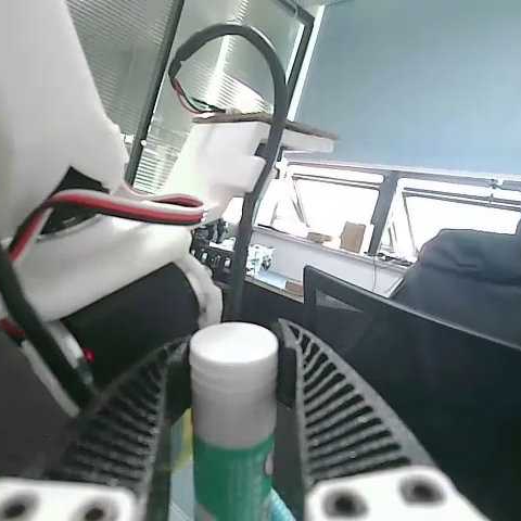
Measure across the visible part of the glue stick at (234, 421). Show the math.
Real size ≈ 2.1 cm
Edges: (192, 421), (276, 421)
Size in pixels = 276 - 192 = 84 px
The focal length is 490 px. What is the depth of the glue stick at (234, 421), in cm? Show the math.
Depth = focal length · real size / size in pixels = 490 · 2.1 / 84 = 12.2 cm
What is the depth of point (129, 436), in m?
0.089
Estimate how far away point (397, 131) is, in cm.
288.1
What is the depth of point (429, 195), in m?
2.631
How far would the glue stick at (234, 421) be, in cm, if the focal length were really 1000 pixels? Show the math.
Depth = focal length · real size / size in pixels = 1000 · 2.1 / 84 = 25.0 cm
